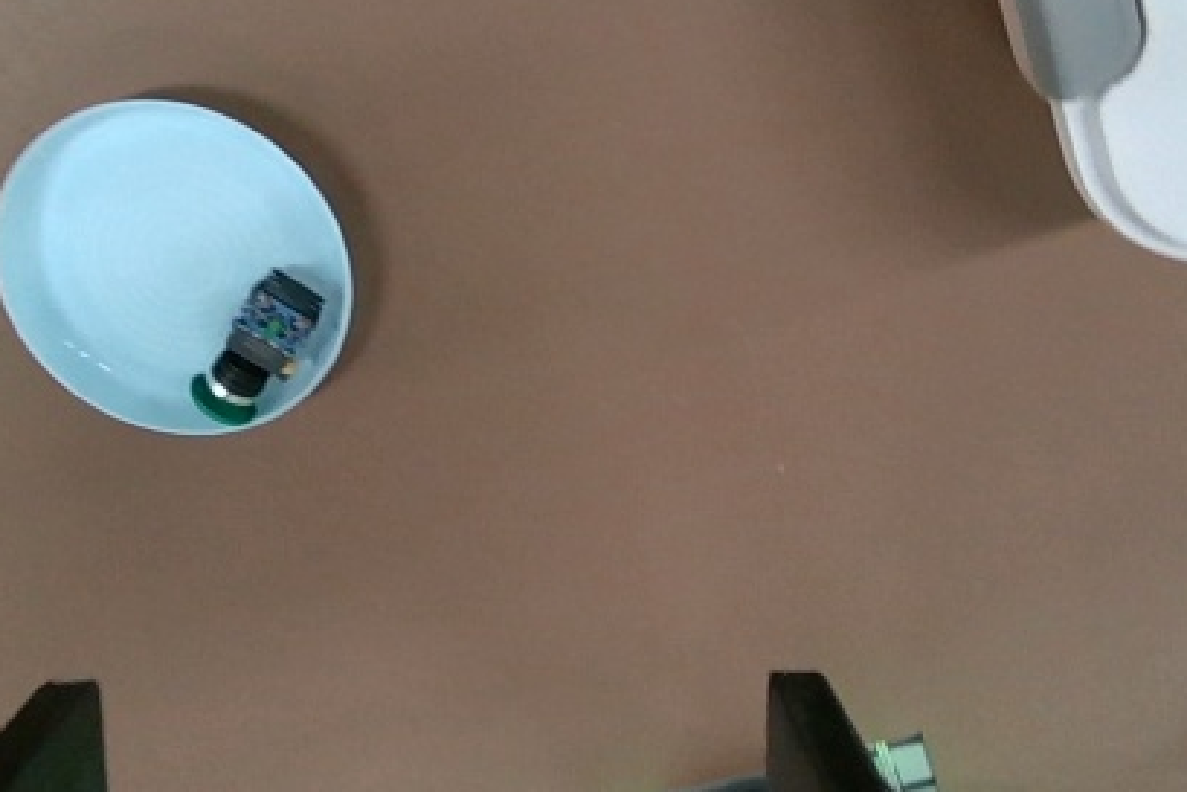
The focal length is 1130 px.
**Point to the green knob. Not visible? Then just say null.**
(259, 337)

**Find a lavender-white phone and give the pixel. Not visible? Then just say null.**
null

**Need depth of the light blue plate at (111, 245) from the camera. Not visible? Then just say null.**
23.1 inches.

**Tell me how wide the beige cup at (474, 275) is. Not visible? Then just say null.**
null

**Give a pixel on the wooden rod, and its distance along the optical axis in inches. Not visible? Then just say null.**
null

